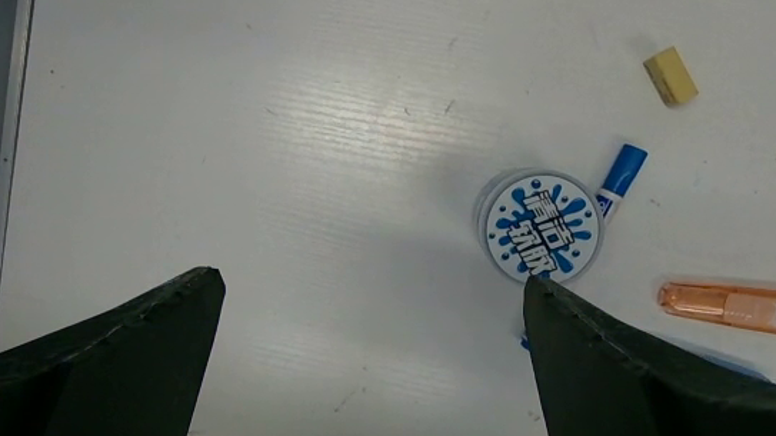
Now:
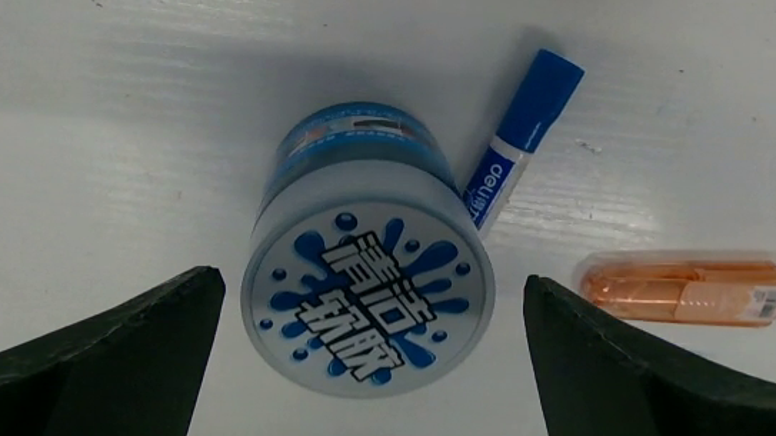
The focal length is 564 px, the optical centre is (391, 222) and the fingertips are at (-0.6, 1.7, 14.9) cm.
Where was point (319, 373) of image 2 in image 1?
[514, 269]
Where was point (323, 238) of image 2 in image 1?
[524, 191]
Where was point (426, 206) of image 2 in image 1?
[572, 180]
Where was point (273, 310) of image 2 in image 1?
[496, 228]
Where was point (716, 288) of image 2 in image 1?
[749, 299]
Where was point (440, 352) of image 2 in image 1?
[576, 263]
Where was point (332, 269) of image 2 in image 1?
[527, 208]
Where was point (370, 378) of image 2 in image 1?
[539, 275]
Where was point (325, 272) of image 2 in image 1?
[523, 209]
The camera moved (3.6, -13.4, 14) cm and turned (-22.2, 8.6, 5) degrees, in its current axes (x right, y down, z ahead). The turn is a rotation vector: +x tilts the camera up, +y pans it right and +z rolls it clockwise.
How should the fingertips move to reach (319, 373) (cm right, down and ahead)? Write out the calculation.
Match in image 1: (514, 269)
Lens distortion: small
Without the rotation = (514, 269) rotated by (22.2, -8.6, -5) degrees = (424, 38)
Shift in y = 38 - 373 = -335 px
Pixels from centre = 38 - 222 = -184 px
Depth = (focal length * move down - pixels from centre * move ahead) / shift = (564 * (-13.4) - (-184) * 14) / (-335) = (-7557.6 - (-2576)) / (-335) = -4981.6 / (-335) = 14.9 cm
Right of the camera = (x - centre x) * depth / focal length = (319 - 391) * 14.9 / 564 = -1.9 cm
Down from the camera = (y - centre y) * depth / focal length = (373 - 222) * 14.9 / 564 = 4.0 cm
From the fingertips = (right, down, depth) - fingertips = (-1.9, 4.0, 14.9) - (-0.6, 1.7, 14.9) = (-1.3, 2.3, 0.0) cm
If I closed now, would that point be between the fingertips? maybe
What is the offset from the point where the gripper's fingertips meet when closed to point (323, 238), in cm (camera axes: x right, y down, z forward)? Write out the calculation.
Match in image 1: (524, 191)
Lens distortion: small
Without the rotation = (524, 191) rotated by (22.2, -8.6, -5) degrees = (432, -51)
Shift in y = -51 - 238 = -289 px
Pixels from centre = -51 - 222 = -273 px
Depth = (focal length * move down - pixels from centre * move ahead) / shift = (564 * (-13.4) - (-273) * 14) / (-289) = (-7557.6 - (-3822)) / (-289) = -3735.6 / (-289) = 12.9 cm
Right of the camera = (x - centre x) * depth / focal length = (323 - 391) * 12.9 / 564 = -1.6 cm
Down from the camera = (y - centre y) * depth / focal length = (238 - 222) * 12.9 / 564 = 0.4 cm
From the fingertips = (right, down, depth) - fingertips = (-1.6, 0.4, 12.9) - (-0.6, 1.7, 14.9) = (-1.0, -1.3, -2.0) cm
If I closed now, would that point be between the fingertips? no
